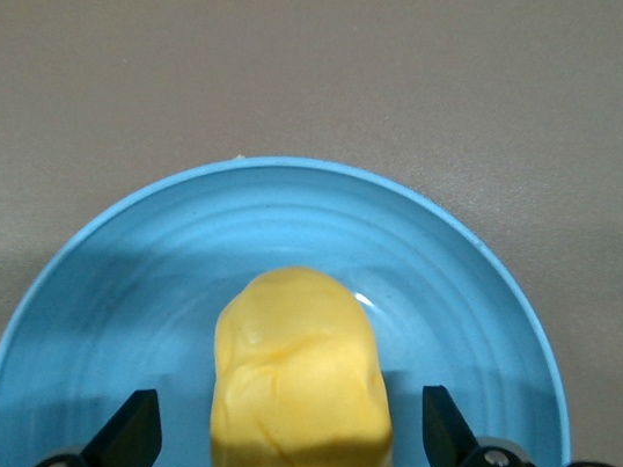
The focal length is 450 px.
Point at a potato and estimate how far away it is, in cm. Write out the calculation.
Pixel: (300, 389)
Endpoints: (213, 392), (386, 392)
Apparent size = 386 − 213 = 173 px
Real size ≈ 4.8 cm
Depth = focal length × real size ÷ apparent size = 450 × 4.8 ÷ 173 = 12.5 cm
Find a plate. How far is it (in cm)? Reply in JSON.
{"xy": [123, 276], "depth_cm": 15.8}
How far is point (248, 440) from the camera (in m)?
0.12
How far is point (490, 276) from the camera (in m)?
0.15
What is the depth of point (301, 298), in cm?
12.7
